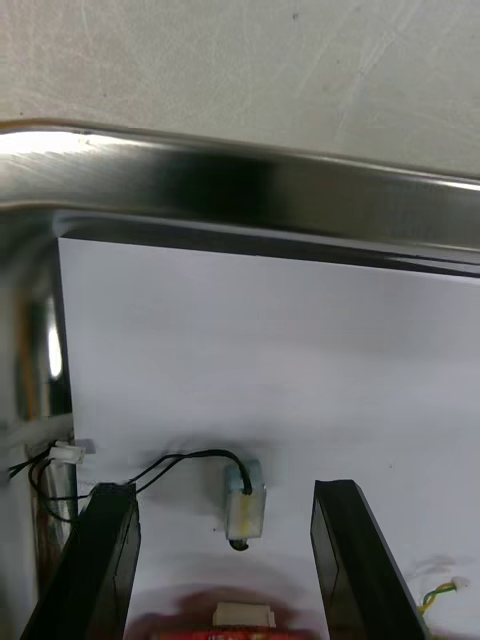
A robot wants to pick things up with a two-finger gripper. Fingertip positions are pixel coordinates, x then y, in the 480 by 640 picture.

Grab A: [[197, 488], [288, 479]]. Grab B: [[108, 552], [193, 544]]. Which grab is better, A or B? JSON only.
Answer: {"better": "A", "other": "misses"}

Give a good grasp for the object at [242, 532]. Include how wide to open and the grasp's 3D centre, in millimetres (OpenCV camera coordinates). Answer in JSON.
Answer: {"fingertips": [[186, 488], [300, 483]], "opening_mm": 34, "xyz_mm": [4, 52, 116]}

